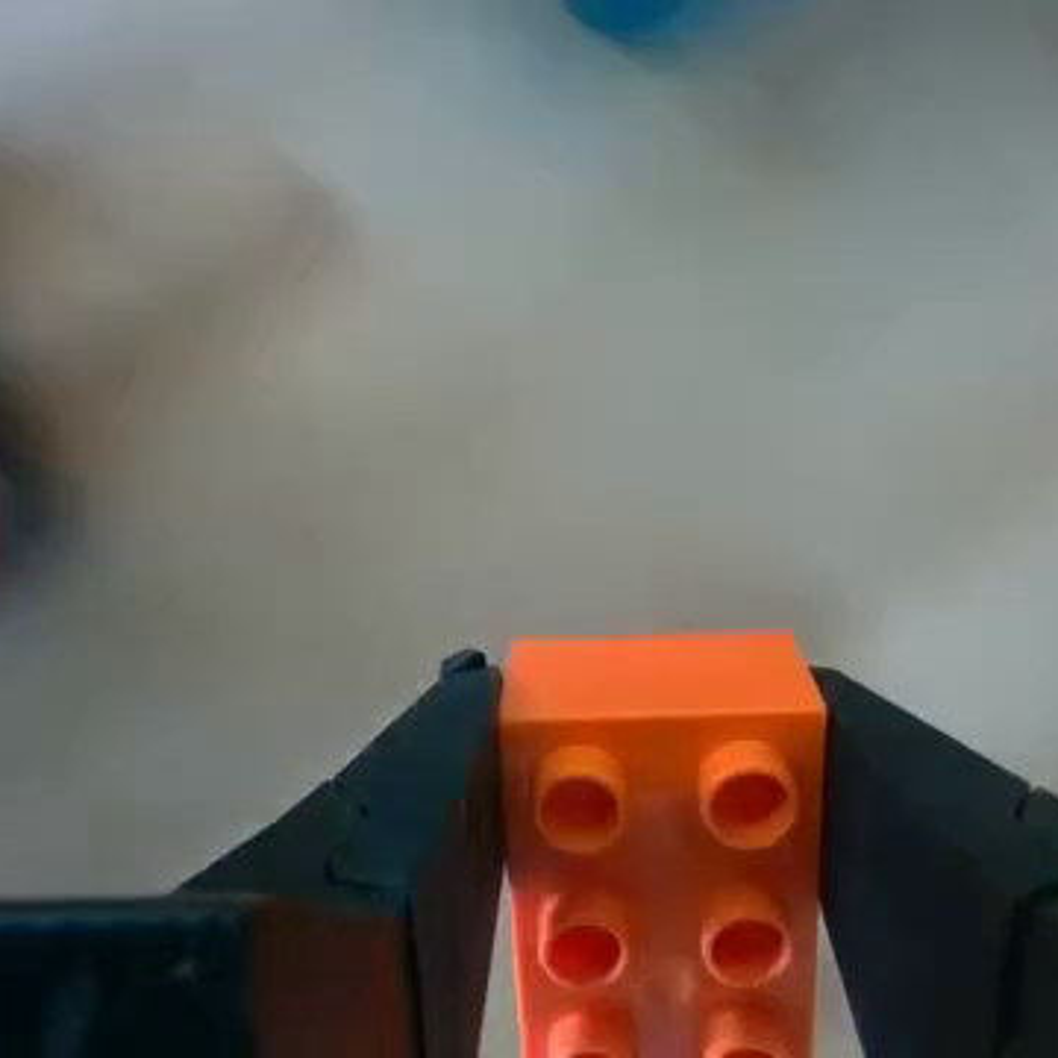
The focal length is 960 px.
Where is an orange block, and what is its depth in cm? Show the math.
Position in the image: (659, 730)
Edges: (509, 844), (818, 844)
Size in the image = 818 − 509 = 309 px
Physical size ≈ 2.9 cm
Distance = focal length × physical size / size in the image = 960 × 2.9 / 309 = 9.0 cm
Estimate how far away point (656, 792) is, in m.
0.089
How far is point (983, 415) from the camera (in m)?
0.218
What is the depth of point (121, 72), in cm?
22.7
